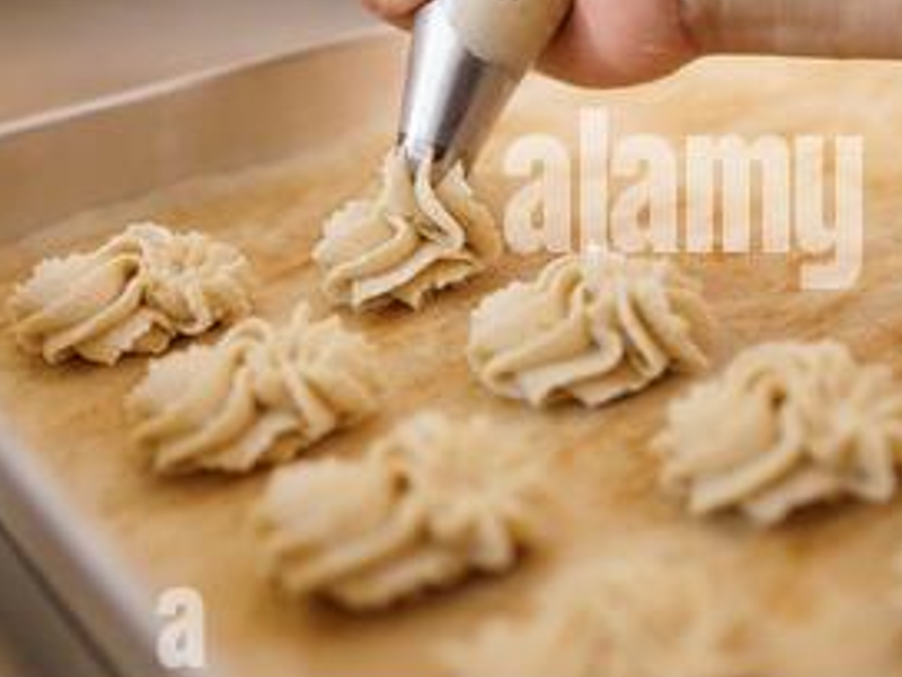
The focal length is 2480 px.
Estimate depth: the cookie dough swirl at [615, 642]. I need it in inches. I'd say 16.9 in.
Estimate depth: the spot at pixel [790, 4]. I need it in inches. I'd say 22.1 in.
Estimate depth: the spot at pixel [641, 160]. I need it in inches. I'd say 24.5 in.
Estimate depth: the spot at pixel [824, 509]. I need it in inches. I'd say 18.6 in.
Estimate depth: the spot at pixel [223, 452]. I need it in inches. I'd say 19.2 in.
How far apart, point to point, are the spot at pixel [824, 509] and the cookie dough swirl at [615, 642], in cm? Roughly 6.0 cm.
